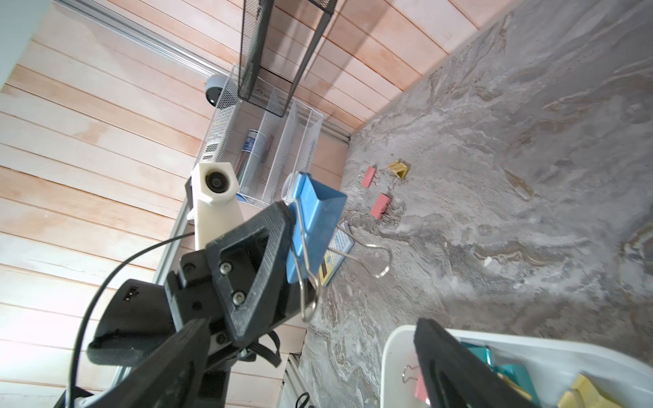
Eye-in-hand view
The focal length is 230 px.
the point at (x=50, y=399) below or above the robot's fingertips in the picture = below
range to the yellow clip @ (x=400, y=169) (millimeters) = 486
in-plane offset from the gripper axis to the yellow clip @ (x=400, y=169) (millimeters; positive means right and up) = (181, -72)
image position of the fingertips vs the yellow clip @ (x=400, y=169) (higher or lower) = lower
